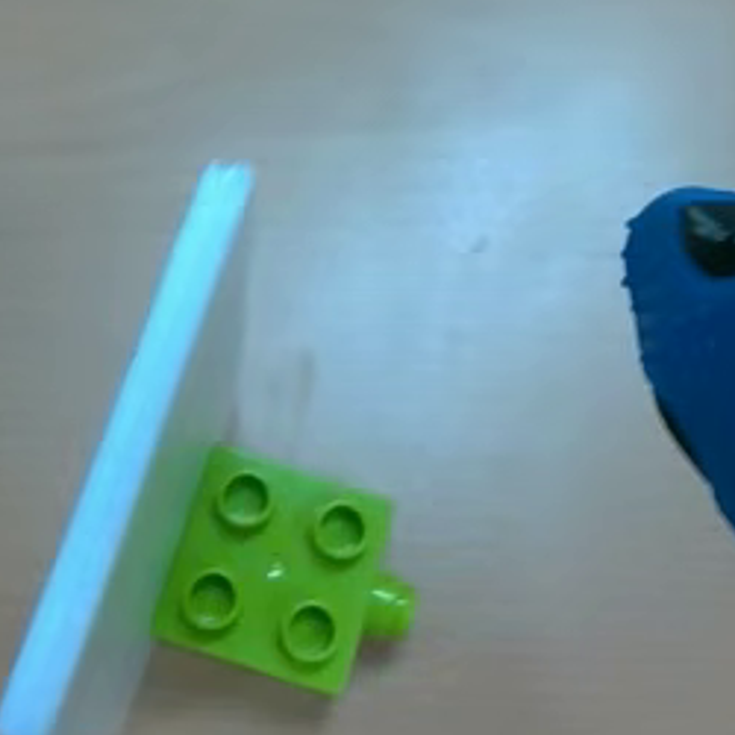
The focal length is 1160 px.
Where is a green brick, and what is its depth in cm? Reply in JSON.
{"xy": [274, 589], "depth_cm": 18.3}
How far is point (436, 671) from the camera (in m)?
0.20
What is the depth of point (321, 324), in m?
0.23
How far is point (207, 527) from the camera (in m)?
0.18
